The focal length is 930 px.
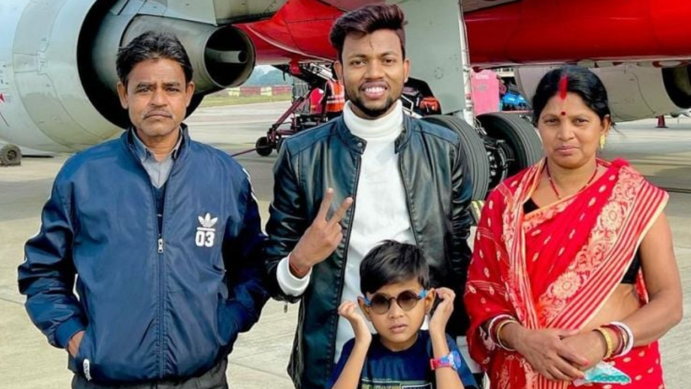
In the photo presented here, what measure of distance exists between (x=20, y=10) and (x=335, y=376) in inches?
256

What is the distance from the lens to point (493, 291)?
2533 millimetres

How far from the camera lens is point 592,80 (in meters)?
2.55

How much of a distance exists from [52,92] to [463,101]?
3.48 metres

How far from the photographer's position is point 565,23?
30.2 feet

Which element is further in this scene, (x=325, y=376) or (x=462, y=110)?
(x=462, y=110)

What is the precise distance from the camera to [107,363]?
2465 millimetres

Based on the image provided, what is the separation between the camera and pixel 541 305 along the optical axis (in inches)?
96.4

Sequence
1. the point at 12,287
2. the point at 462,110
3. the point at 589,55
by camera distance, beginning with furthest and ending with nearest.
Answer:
1. the point at 589,55
2. the point at 462,110
3. the point at 12,287

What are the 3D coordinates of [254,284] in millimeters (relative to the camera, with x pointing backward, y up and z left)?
(-2732, -263, 266)

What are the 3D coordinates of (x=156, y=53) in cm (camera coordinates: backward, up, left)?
(-259, 39, 53)

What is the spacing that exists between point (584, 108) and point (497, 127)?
6.32 meters

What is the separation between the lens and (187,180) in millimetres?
2562

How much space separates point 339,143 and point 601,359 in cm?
92

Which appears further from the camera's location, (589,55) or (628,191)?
(589,55)

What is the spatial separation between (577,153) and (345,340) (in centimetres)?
83

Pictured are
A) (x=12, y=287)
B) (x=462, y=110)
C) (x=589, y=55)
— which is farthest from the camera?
(x=589, y=55)

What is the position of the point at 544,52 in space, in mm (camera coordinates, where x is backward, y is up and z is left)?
(-9617, 1468, -2054)

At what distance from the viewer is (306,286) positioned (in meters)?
2.57

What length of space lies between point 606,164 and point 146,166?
1276mm

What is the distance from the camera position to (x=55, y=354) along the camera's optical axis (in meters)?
4.93

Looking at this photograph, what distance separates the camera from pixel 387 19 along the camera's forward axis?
8.37ft
